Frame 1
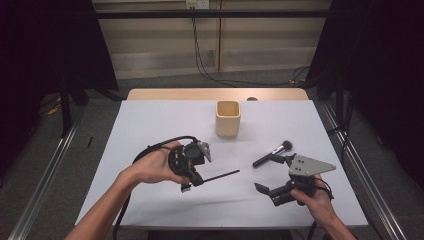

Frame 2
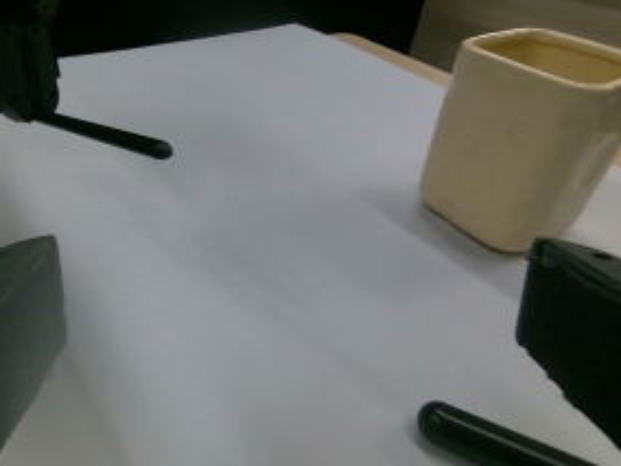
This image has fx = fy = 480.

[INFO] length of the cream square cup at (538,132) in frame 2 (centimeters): 14
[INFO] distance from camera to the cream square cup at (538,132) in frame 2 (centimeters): 24
